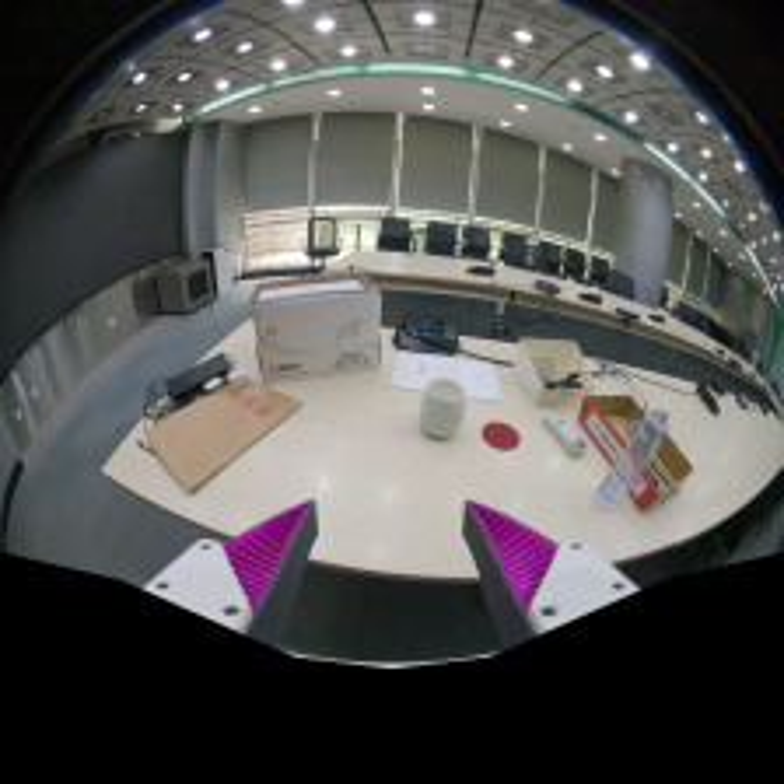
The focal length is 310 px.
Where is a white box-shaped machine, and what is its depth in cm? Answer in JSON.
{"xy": [316, 334], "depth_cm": 72.1}
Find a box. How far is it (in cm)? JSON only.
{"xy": [544, 362], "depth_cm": 80.1}
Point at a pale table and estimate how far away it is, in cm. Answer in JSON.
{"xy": [369, 491], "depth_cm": 51.1}
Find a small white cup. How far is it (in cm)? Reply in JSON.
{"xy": [442, 407], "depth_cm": 58.2}
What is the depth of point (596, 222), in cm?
456.9
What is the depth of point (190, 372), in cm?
71.5
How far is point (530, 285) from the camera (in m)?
2.03
